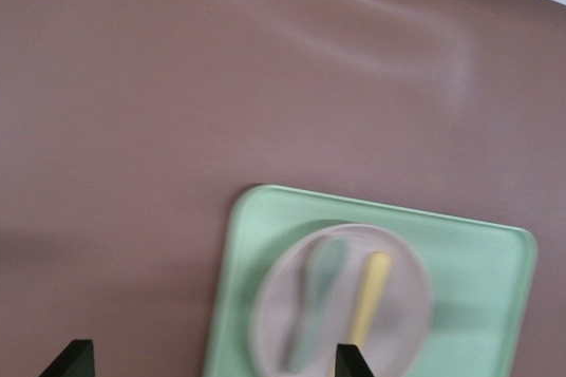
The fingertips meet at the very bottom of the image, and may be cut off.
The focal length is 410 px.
How far away along the pointing direction is the plate at (400, 325) from the gripper fingertips? Use a full sentence. Answer: The fingertips would draw level with the plate at (400, 325) after a forward move of 27.0 cm.
Fingertips: closer than 75 cm to the tray at (477, 262)? Yes or no? Answer: Yes.
Is the plate at (400, 325) to the gripper's left or to its right? Use a full sentence. Answer: Relative to the end effector, the plate at (400, 325) falls on the right.
